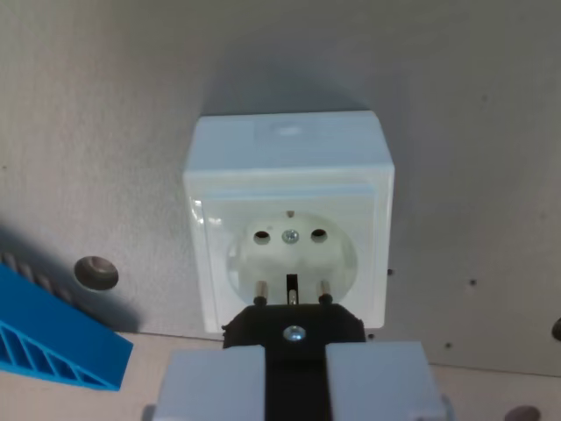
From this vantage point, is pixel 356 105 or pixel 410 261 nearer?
pixel 356 105

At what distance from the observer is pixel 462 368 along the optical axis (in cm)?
25.1

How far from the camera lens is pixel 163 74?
0.181 metres

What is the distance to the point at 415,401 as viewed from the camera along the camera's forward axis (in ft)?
0.313

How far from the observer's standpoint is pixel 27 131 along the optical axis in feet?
0.634

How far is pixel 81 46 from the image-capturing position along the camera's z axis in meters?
0.177

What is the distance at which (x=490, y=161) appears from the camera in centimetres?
19.5

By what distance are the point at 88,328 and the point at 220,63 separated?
12.5 cm

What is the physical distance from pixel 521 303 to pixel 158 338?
6.39 inches

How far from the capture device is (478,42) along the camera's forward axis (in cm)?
17.3

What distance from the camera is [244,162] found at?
15.6 centimetres

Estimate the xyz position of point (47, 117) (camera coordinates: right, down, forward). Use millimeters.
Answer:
(-83, -36, 190)

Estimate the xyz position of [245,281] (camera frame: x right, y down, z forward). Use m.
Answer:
(-0.011, 0.021, 0.171)

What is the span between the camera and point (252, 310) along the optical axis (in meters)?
0.123

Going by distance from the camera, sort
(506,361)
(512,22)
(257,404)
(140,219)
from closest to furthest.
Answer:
(257,404)
(512,22)
(140,219)
(506,361)

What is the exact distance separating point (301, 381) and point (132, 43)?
0.415ft

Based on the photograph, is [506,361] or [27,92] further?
[506,361]

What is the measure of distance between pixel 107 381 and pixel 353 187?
0.132m

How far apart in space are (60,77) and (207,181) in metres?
0.073

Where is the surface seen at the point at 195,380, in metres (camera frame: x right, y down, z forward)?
(-0.016, 0.031, 0.101)

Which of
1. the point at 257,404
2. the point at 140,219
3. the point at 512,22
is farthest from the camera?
the point at 140,219

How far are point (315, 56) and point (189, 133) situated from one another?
52 mm

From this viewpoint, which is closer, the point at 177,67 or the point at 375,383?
the point at 375,383
